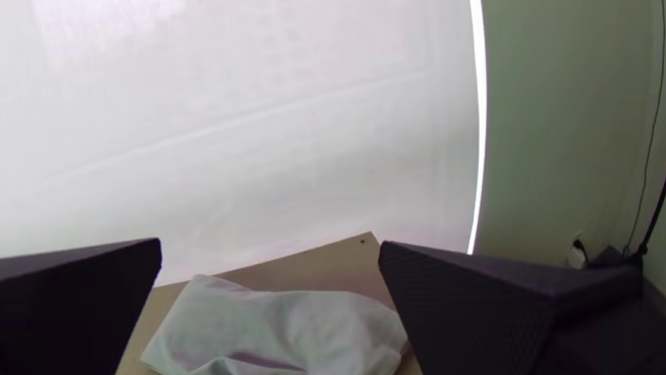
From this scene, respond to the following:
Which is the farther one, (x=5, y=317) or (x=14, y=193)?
(x=14, y=193)

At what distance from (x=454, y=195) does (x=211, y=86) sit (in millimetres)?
492

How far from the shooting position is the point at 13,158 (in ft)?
1.212

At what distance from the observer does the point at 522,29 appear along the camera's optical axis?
18.66 inches

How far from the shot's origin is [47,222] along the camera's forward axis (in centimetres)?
43.2

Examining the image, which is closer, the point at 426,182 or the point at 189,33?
the point at 189,33

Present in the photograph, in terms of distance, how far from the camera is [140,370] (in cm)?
37.0

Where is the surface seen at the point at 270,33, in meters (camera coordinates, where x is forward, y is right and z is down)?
(0.423, -0.078, -0.203)

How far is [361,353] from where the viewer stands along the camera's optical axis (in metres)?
0.317

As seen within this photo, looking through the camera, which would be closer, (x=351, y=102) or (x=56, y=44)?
(x=56, y=44)

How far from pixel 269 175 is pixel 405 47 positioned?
0.285m

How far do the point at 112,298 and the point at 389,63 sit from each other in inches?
19.58

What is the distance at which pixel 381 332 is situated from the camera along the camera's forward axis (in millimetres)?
345

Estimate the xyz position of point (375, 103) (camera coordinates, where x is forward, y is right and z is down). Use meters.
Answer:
(0.520, 0.066, -0.126)

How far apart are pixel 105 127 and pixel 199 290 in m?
0.261

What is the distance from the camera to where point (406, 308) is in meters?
0.097

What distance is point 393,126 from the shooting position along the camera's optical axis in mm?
549
